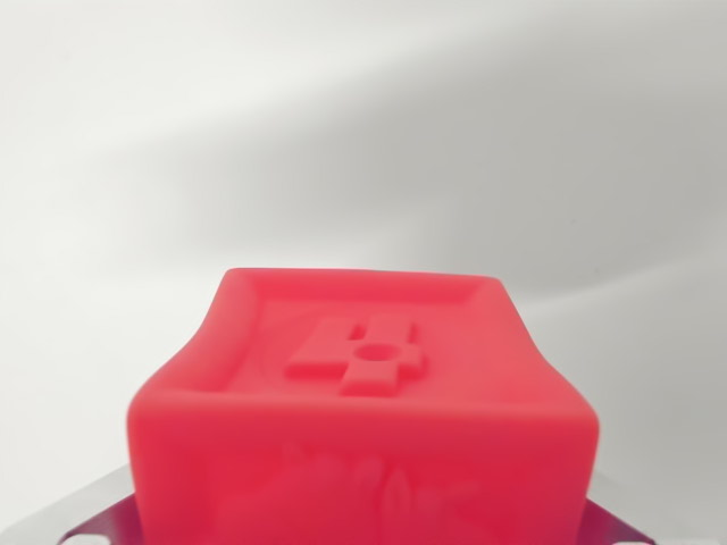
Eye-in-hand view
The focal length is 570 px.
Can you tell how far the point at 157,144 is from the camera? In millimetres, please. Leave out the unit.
192
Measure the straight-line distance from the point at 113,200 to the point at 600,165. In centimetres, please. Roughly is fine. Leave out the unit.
17
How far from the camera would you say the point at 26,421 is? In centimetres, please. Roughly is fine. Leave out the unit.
22
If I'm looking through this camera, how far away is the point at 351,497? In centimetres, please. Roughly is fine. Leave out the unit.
7
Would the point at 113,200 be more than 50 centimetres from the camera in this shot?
no
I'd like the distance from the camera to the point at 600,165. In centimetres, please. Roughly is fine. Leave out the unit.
19
